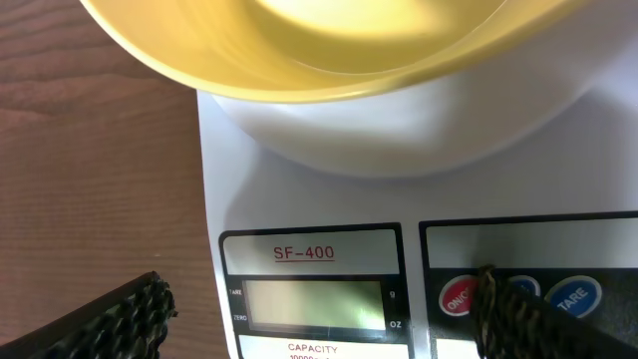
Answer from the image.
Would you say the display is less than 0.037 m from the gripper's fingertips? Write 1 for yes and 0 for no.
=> 1
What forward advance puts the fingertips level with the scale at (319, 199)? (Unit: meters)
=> About 0.025 m.
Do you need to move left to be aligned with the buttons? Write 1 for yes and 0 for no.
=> 0
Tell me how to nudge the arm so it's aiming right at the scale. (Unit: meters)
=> Right: 0.000 m, up: 0.018 m.
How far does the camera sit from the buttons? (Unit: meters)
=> About 0.090 m.
